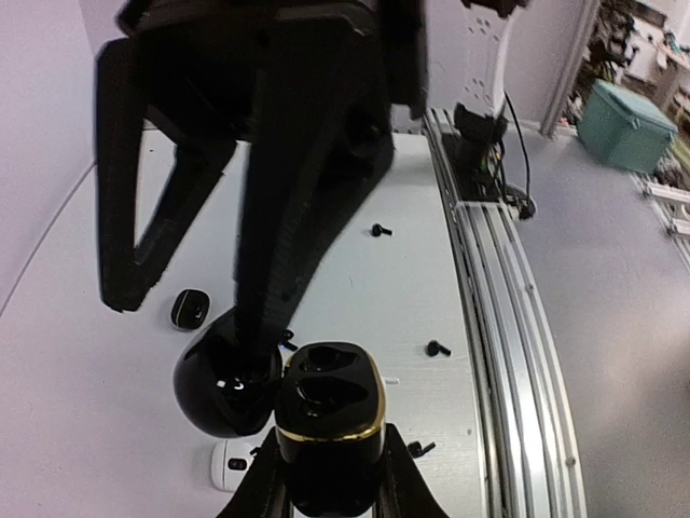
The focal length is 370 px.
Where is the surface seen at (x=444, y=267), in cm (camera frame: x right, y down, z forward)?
(15.5, 2.1, 50.3)

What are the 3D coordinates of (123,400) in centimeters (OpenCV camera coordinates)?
(-25.1, 17.6, 36.1)

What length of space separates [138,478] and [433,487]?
0.314m

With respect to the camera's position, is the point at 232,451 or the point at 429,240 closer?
the point at 232,451

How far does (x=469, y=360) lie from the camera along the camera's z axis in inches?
16.16

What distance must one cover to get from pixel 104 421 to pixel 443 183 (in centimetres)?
63.3

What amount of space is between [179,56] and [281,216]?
66 mm

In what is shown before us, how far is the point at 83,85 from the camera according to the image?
1.987ft

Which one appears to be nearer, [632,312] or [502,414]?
[502,414]

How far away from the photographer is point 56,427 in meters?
0.326

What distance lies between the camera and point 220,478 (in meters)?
0.300

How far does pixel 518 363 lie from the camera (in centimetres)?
39.7

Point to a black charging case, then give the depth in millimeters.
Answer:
(327, 401), 75 millimeters

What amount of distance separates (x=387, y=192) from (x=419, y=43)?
0.520 m

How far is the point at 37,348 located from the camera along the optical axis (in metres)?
0.392

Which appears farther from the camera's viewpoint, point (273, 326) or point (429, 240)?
point (429, 240)

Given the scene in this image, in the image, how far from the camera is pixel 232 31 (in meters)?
0.080

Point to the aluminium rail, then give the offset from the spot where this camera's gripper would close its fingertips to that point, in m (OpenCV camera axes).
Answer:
(507, 324), offset (0.223, 0.040, 0.339)

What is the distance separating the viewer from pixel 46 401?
0.344 metres
